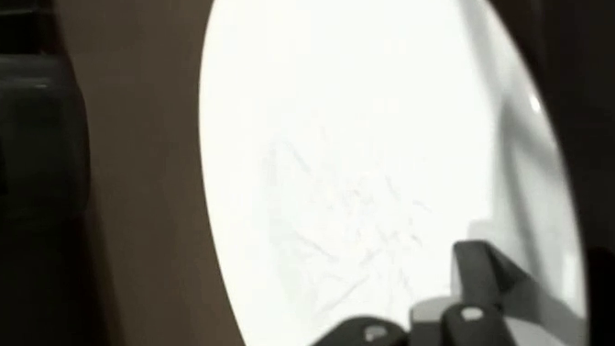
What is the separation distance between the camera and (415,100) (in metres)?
0.179

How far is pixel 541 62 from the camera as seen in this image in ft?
0.492

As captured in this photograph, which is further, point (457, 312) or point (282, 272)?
point (282, 272)

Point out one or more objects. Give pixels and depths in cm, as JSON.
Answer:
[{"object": "plate", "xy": [349, 77], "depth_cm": 20.3}]

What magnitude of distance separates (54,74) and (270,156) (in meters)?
0.348

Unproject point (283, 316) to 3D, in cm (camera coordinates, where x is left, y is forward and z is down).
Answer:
(0.9, 26.9, 5.7)

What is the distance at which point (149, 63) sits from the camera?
0.398 meters

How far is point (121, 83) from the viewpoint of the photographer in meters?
0.451

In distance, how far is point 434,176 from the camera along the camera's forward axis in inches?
7.00

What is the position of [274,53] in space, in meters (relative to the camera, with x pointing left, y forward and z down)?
(0.010, 0.235, -0.040)

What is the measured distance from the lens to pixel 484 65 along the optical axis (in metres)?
0.153

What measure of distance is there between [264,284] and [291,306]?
1.8 centimetres

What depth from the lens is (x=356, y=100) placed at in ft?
0.666

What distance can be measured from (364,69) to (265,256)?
0.105m

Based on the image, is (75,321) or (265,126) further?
(75,321)

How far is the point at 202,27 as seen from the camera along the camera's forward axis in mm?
325

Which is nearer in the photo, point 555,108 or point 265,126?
point 555,108

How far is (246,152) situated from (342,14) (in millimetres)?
86
